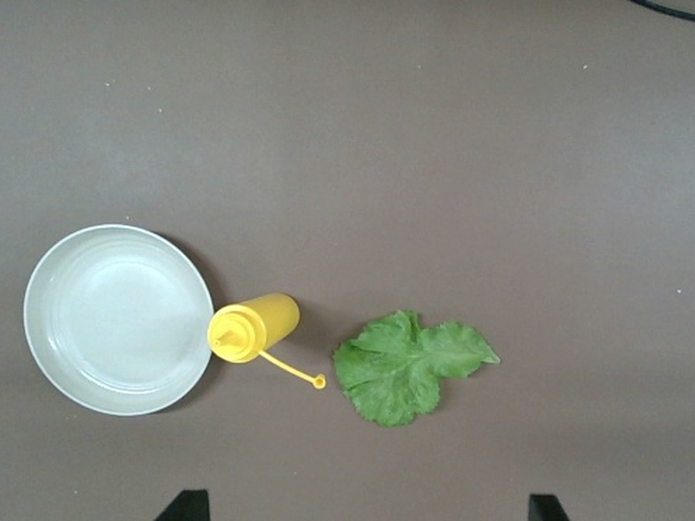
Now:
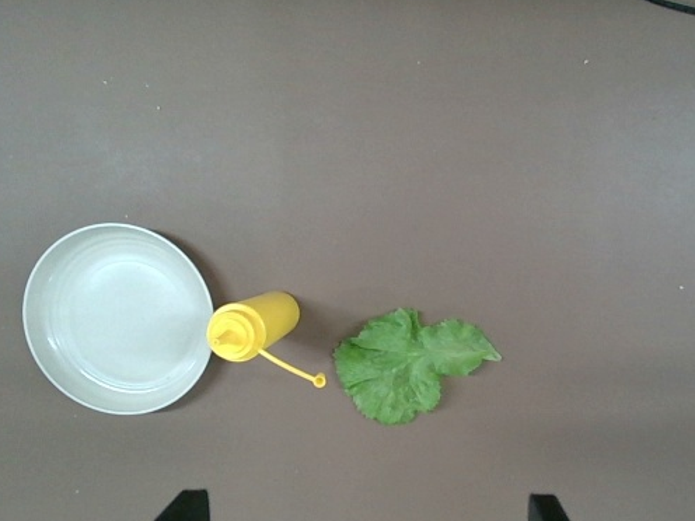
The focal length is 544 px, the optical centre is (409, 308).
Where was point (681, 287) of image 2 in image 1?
[679, 291]
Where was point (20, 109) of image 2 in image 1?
[23, 111]
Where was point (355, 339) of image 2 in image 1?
[354, 341]
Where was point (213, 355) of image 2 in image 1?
[214, 355]
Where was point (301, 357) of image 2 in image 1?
[301, 359]
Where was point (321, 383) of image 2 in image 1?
[321, 384]
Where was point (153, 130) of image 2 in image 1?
[155, 133]
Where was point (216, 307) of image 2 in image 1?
[217, 308]
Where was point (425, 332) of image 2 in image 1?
[424, 334]
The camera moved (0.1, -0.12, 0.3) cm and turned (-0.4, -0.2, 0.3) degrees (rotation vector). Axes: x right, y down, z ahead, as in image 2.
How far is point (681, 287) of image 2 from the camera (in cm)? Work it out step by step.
Same point in image 1: (679, 291)
Lens distortion: small
Corrected for the turn = (679, 291) rotated by (0.4, 0.2, -0.3) degrees = (681, 286)
Parallax in y = 286 − 287 = -1 px, too small to triangulate
Estimated depth ≈ 55.8 cm
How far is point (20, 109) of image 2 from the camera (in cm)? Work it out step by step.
Same point in image 1: (23, 111)
Lens distortion: small
Corrected for the turn = (23, 111) rotated by (0.4, 0.2, -0.3) degrees = (24, 109)
Parallax in x = 24 − 20 = 4 px, too small to triangulate
Estimated depth ≈ 54.9 cm
